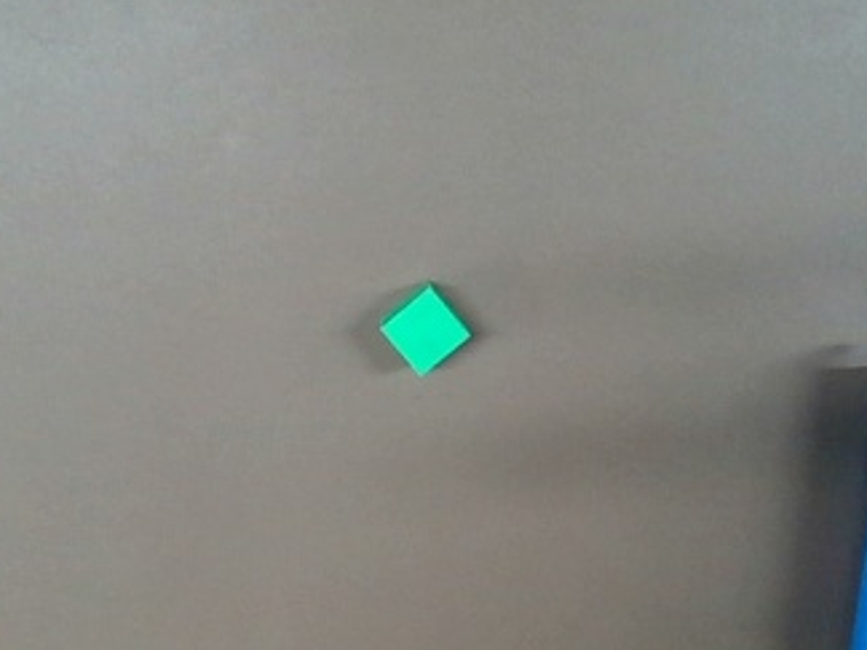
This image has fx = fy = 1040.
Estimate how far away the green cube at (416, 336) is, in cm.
55.5
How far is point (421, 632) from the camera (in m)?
0.638
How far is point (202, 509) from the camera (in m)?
0.621
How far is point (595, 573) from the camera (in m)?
0.625
